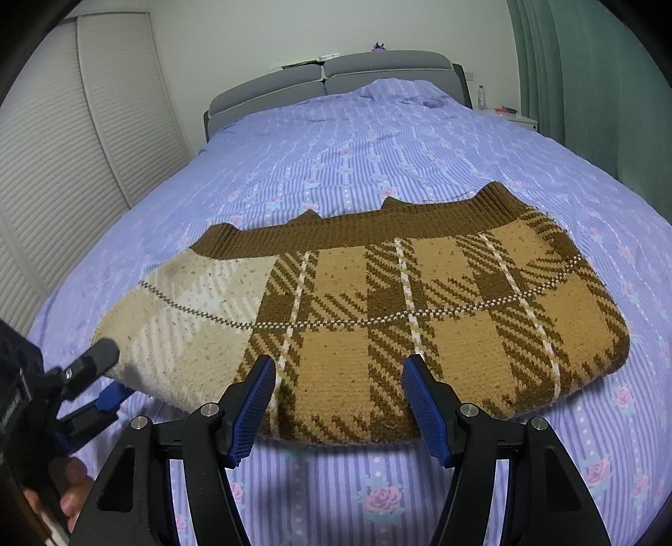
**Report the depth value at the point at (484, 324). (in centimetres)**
I'd estimate 14.1 centimetres.

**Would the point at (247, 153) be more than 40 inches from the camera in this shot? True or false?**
false

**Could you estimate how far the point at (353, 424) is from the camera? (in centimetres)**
Estimated at 12.0 centimetres.

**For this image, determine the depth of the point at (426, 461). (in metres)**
The point at (426, 461) sits about 0.123 metres away.

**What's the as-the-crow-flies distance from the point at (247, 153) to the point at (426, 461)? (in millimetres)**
Roughly 844 millimetres.

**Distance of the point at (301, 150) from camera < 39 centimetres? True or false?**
false

